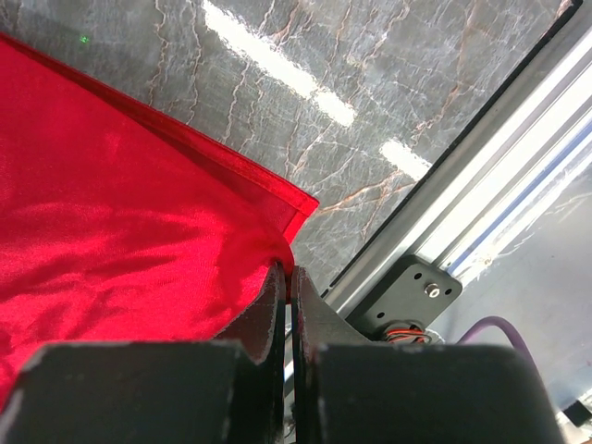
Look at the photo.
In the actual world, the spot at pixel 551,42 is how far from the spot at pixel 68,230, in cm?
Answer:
26.8 cm.
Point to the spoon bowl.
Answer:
Not in view.
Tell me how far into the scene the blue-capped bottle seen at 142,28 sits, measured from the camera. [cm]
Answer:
Not in view.
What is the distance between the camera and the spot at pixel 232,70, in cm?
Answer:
15.5 cm.
